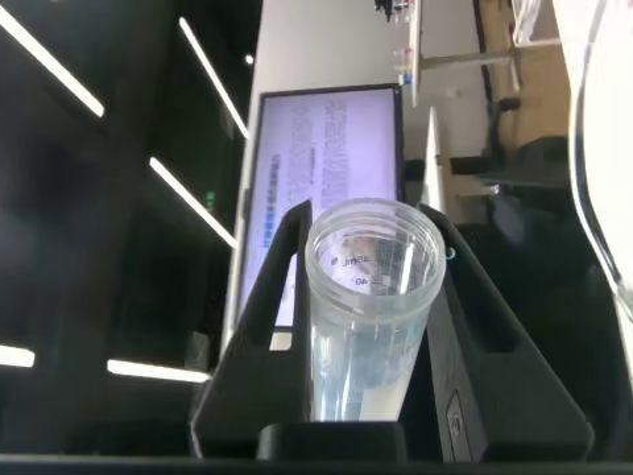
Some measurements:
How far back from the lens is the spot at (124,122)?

174.1 inches from the camera.

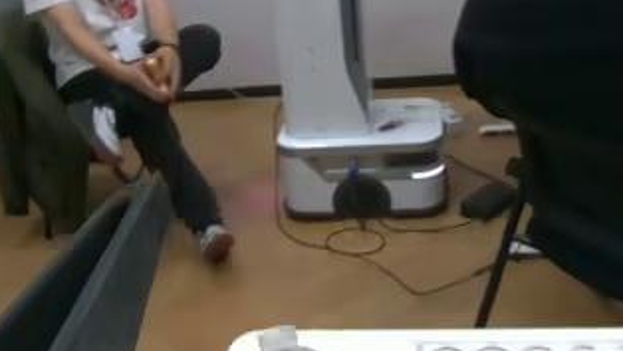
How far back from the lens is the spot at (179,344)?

70.3 inches from the camera.

